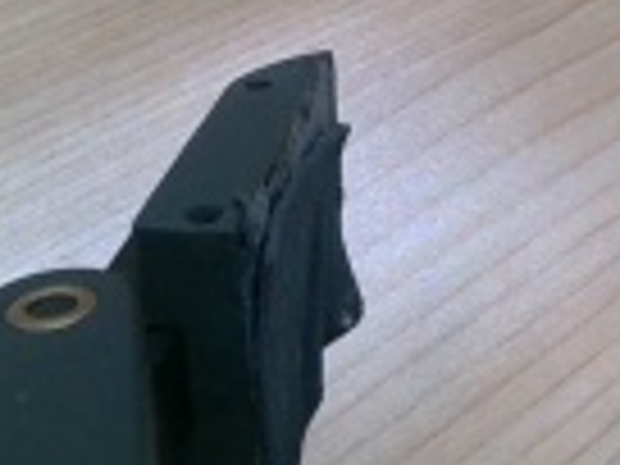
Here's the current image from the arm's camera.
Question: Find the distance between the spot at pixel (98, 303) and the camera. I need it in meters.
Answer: 0.075 meters.

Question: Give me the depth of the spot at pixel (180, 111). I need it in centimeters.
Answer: 17.0 centimeters.

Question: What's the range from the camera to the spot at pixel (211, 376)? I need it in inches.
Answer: 3.1 inches.

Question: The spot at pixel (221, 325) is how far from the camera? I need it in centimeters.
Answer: 7.7 centimeters.

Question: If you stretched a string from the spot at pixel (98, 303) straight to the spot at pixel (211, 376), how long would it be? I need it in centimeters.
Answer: 1.0 centimeters.

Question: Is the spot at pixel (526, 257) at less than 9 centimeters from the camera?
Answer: No.

